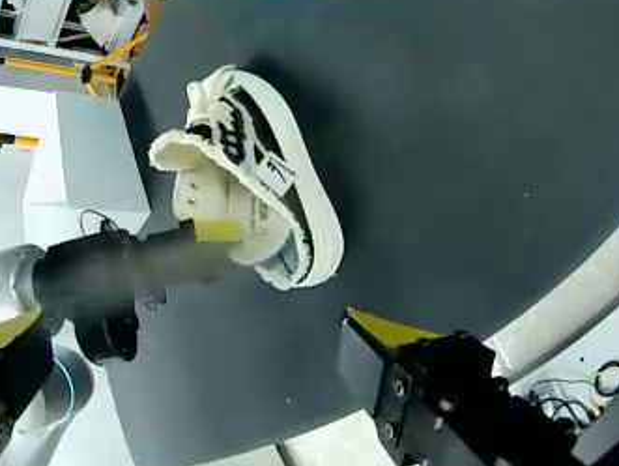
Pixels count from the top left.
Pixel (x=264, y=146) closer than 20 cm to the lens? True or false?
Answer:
false
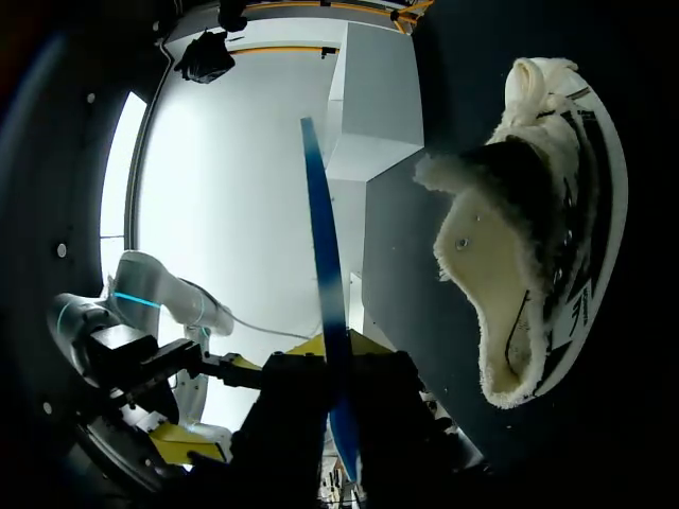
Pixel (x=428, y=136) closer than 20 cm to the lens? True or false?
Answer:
false
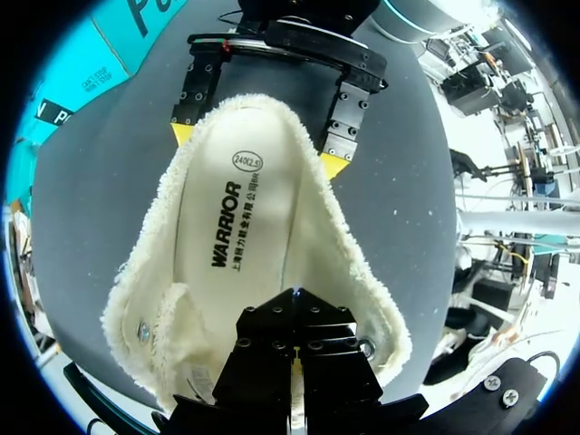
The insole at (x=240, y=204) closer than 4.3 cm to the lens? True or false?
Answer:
false
